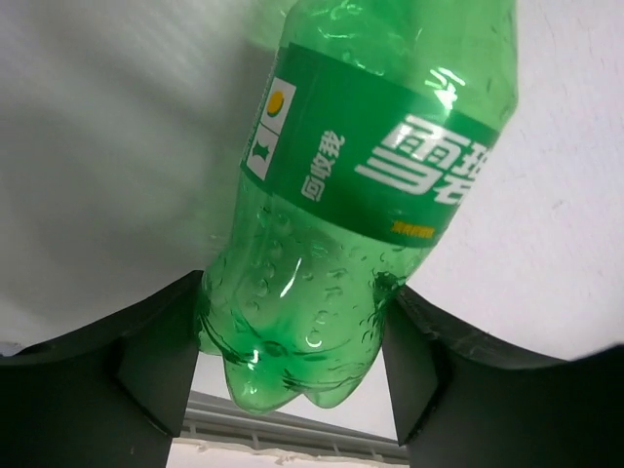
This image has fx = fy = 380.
Of the spot at pixel (328, 52) and the spot at pixel (175, 384), which is a longer way from the camera?
the spot at pixel (175, 384)
Where along the depth axis is the spot at pixel (353, 217), counting from the camera? Use millimeters.
92 millimeters
How far into the scene is the spot at pixel (328, 357), counting from the camera? Use millimeters.
113 millimeters
distance from camera to the spot at pixel (80, 60)? Use millimeters.
99 millimeters
The spot at pixel (520, 153) and the spot at pixel (255, 159): which one is nearer to the camera?
the spot at pixel (255, 159)
Based on this photo, what's the distance between the spot at pixel (80, 60) and the spot at pixel (328, 52)? Use millimeters.
67 millimeters
